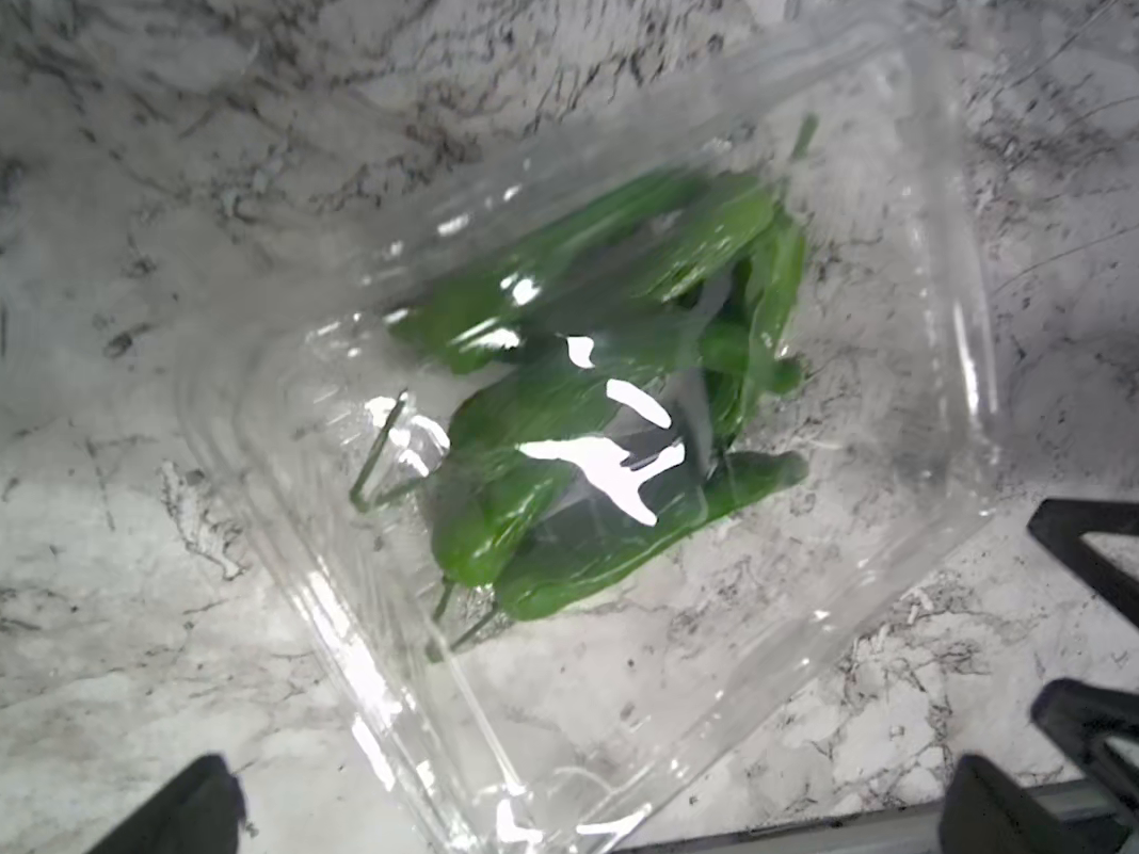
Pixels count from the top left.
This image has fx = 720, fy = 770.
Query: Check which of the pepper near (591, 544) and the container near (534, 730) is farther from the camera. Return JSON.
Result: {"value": "container"}
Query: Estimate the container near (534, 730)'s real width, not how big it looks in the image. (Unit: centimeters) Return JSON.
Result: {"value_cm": 25.2}
